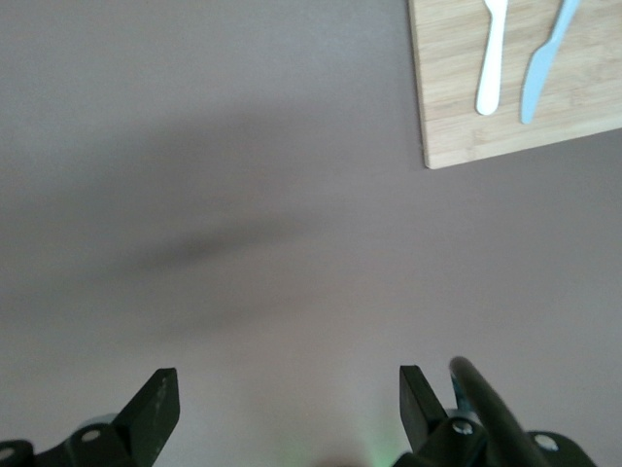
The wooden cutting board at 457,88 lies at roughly 39.1 cm from the camera.
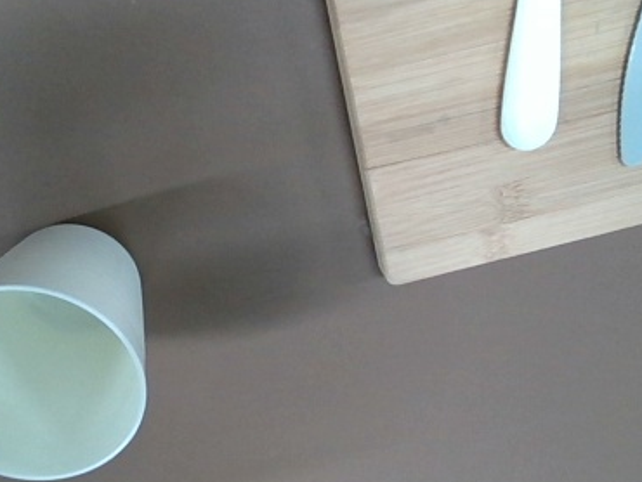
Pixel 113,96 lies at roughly 26.0 cm from the camera.
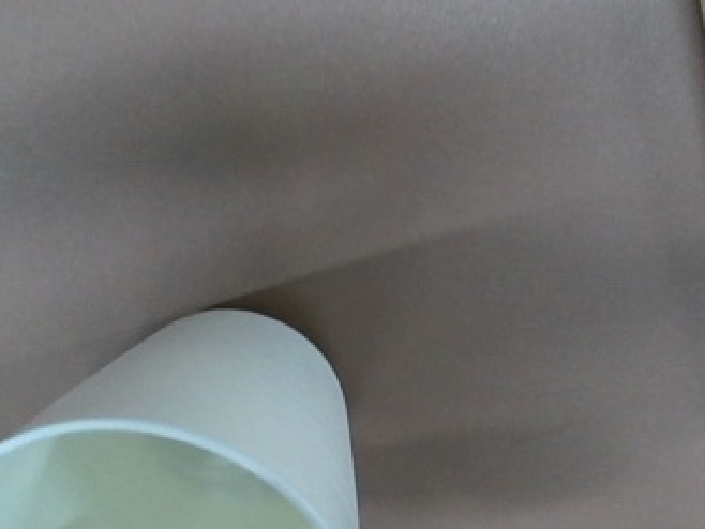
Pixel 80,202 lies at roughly 20.1 cm from the camera.
